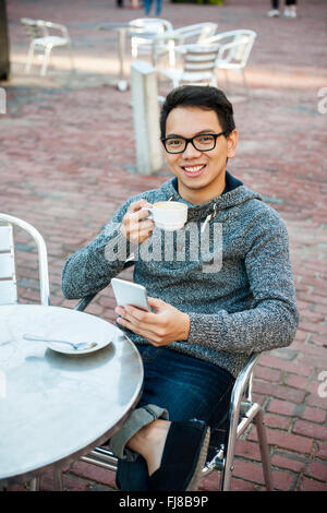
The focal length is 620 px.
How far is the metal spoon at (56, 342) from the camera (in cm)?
179.6
